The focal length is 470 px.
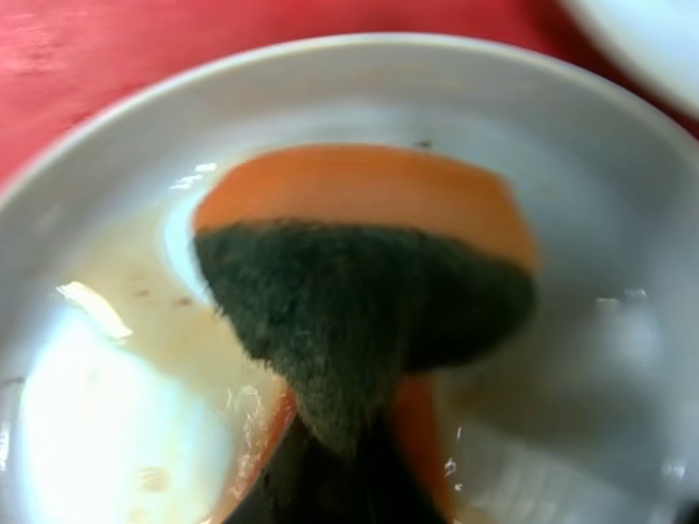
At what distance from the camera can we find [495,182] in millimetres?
101

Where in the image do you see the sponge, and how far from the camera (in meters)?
(369, 249), 0.090 meters

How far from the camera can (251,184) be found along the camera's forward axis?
94 mm

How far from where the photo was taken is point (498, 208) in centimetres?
10.2

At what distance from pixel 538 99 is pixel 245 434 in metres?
0.091

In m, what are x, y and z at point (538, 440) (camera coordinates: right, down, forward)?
(0.045, 0.042, 0.112)

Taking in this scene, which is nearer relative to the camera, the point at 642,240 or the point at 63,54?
the point at 63,54

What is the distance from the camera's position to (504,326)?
10.6cm

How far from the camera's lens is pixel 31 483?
3.84 inches

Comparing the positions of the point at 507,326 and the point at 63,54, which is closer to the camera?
the point at 63,54

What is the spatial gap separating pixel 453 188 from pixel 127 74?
0.067 m

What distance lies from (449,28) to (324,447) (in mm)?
83

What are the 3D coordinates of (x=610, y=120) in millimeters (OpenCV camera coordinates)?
(54, -29, 98)

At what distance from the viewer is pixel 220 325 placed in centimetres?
9.9

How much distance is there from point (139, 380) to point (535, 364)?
3.47 inches

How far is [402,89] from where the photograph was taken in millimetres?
90

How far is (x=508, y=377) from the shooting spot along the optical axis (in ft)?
0.362
